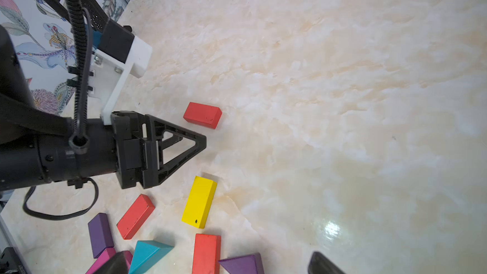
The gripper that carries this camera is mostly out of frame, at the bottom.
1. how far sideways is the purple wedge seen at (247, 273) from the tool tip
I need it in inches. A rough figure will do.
1 in to the right
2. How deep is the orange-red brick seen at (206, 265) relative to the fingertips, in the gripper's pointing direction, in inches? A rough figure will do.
about 3 in
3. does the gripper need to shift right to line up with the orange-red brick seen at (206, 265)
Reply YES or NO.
NO
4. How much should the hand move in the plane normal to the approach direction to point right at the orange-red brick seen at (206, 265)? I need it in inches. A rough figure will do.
1 in to the left, then 4 in down
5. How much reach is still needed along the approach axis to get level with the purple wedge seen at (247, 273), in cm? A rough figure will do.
about 6 cm
